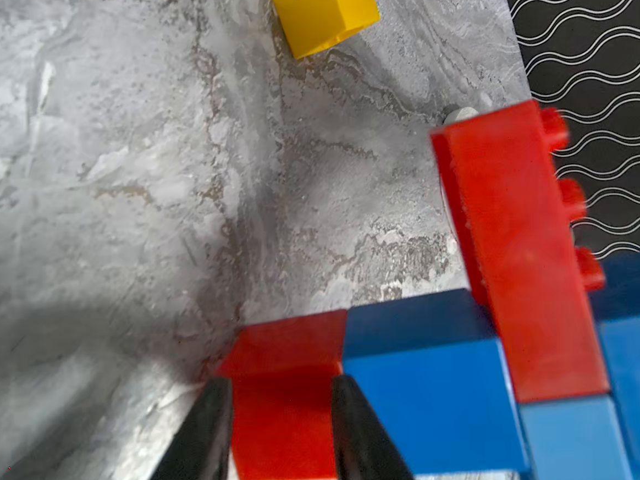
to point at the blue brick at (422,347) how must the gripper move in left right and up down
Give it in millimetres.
Right: 33 mm, up: 16 mm.
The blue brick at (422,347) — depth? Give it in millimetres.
89 mm.
